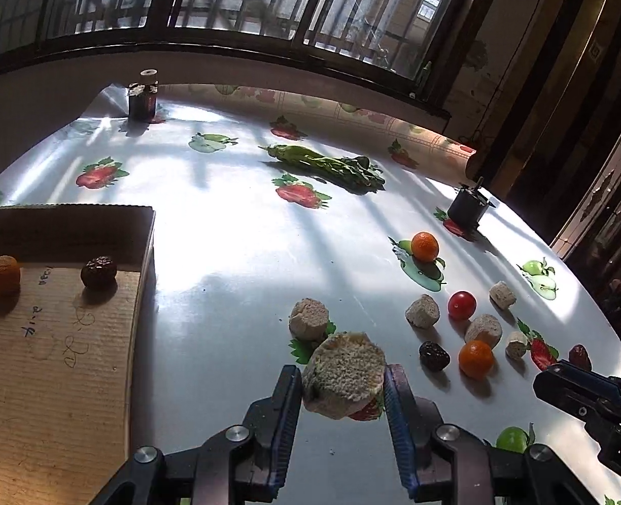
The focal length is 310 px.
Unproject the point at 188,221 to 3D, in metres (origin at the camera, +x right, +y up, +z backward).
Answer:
(-0.120, 0.033, -0.291)

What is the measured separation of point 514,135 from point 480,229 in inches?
41.90

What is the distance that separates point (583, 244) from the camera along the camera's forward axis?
221.9 centimetres

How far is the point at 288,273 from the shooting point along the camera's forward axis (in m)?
0.27

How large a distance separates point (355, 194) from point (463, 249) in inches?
6.90

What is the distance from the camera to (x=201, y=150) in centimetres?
43.1

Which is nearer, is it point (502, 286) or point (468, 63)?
point (502, 286)

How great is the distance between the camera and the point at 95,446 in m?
0.12

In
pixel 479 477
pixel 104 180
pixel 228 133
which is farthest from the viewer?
pixel 228 133

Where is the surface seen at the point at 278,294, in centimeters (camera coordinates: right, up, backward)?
(-2.6, -3.3, -24.8)

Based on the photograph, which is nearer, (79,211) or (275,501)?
(275,501)

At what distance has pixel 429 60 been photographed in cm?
118.1

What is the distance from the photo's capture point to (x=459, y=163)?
70.7 cm

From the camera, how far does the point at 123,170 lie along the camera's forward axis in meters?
0.34

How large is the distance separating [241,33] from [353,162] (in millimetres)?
1046

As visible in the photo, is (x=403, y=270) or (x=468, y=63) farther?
(x=468, y=63)

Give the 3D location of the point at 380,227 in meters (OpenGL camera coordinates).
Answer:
(0.086, 0.031, -0.382)

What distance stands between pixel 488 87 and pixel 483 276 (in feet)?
4.40

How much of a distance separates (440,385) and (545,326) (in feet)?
0.79

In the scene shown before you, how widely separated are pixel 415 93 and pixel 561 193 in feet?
3.06

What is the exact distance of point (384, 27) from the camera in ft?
3.61

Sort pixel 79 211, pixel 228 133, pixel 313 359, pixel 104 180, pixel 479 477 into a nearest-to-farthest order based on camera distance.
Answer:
1. pixel 479 477
2. pixel 313 359
3. pixel 79 211
4. pixel 104 180
5. pixel 228 133

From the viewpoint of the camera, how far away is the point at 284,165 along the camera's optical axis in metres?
0.46
